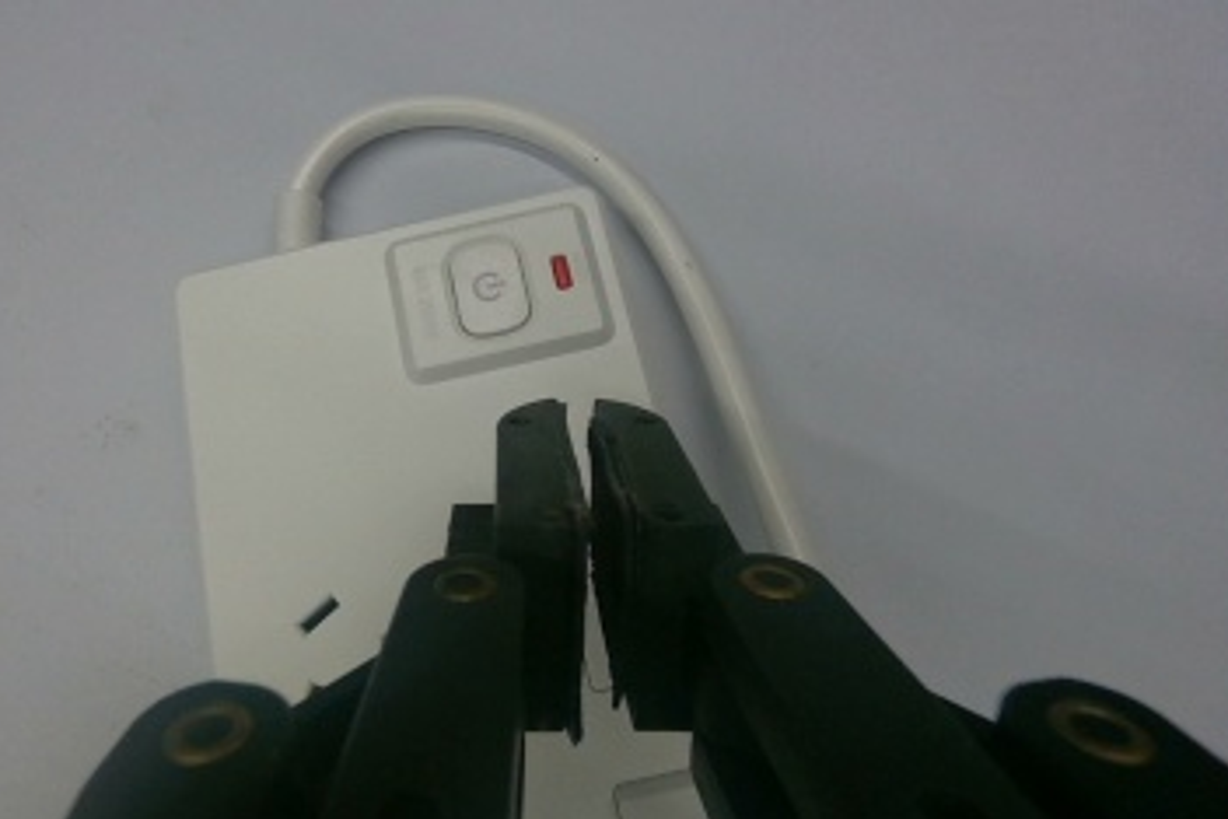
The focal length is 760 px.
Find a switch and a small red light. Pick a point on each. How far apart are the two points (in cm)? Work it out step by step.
Switch: at (488, 278), depth ≈ 14.0 cm
Small red light: at (558, 260), depth ≈ 14.0 cm
Gap in the image plane ≈ 1.3 cm
Depth gap = 14.0 - 14.0 = 0.0 cm
Total distance = sqrt(gap in the image plane^2 + depth gap^2) = sqrt(1.3^2 + 0.0^2) = 1.3 cm
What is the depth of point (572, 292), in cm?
13.8
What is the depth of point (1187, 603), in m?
0.142
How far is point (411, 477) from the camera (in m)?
0.134
